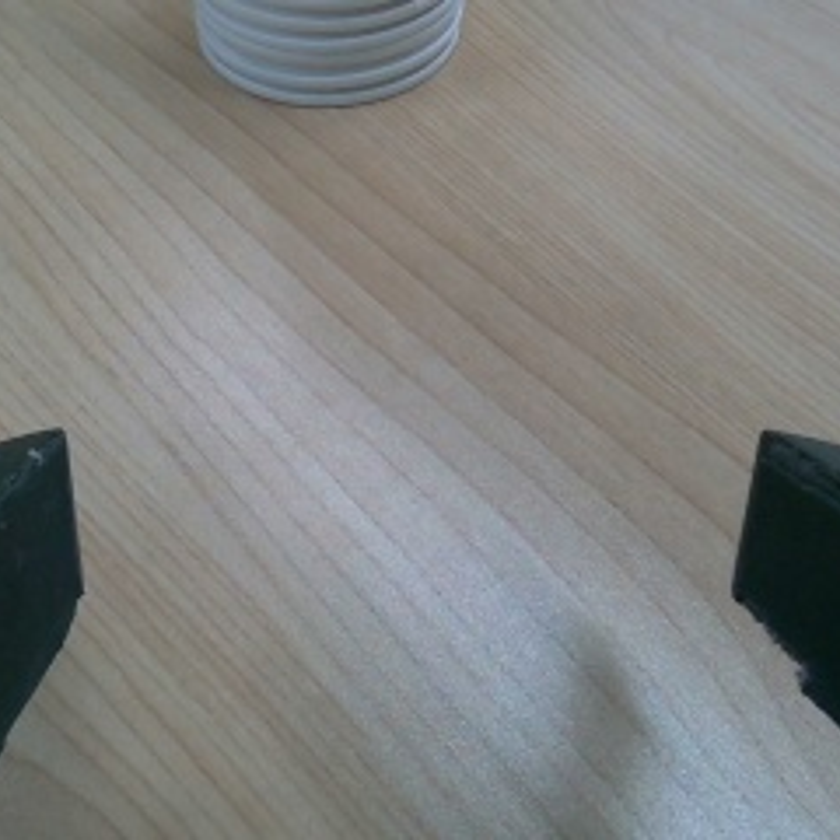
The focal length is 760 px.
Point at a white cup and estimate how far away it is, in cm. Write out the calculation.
Position in the image: (299, 50)
Edge pixels: (204, 52), (453, 52)
Span in the image = 453 - 204 = 249 px
Real span ≈ 6.5 cm
Distance = focal length · real span / span in the image = 760 · 6.5 / 249 = 19.8 cm
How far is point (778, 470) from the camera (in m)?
0.084
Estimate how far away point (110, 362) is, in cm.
15.7
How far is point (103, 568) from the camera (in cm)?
13.5
